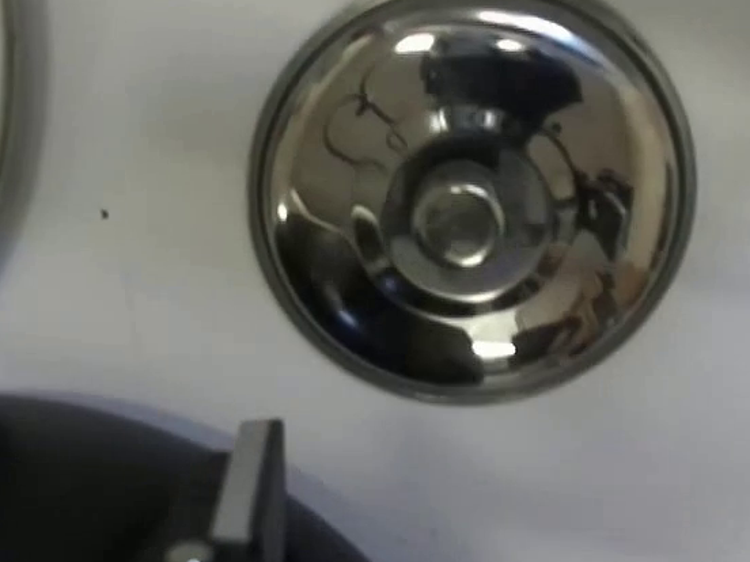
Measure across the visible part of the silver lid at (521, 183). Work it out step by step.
Actual size ≈ 9.5 cm
Edges: (247, 183), (694, 183)
Size in the image = 694 - 247 = 447 px
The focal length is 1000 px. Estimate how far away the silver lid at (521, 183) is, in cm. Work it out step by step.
Depth = focal length × actual size / size in the image = 1000 × 9.5 / 447 = 21.3 cm
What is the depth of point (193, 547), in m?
0.114
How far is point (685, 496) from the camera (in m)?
0.237
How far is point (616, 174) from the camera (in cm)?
20.7
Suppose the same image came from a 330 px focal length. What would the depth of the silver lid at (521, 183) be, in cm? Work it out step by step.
Depth = focal length × actual size / size in the image = 330 × 9.5 / 447 = 7.0 cm
